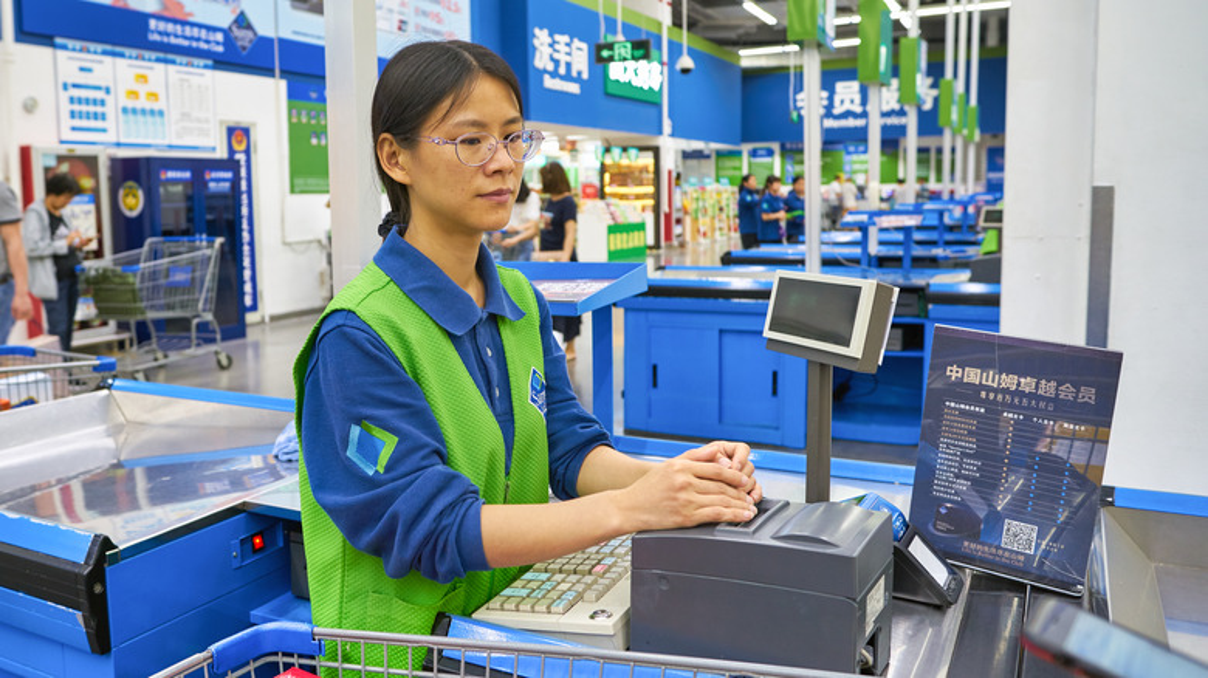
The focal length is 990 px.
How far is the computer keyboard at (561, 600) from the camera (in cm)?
136.4
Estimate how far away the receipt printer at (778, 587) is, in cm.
119.1
